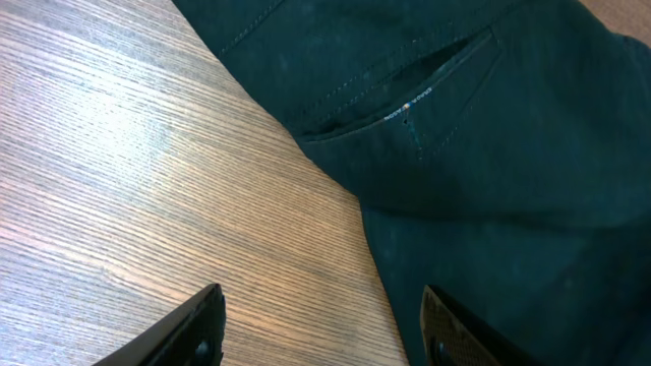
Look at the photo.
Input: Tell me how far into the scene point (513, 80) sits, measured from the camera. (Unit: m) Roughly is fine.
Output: 0.17 m
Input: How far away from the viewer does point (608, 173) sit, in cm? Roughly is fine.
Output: 19 cm
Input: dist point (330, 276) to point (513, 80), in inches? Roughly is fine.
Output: 6 in
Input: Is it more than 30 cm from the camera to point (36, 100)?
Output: no
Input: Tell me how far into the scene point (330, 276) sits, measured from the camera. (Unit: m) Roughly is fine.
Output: 0.22 m
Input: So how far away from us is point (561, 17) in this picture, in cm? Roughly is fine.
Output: 17 cm
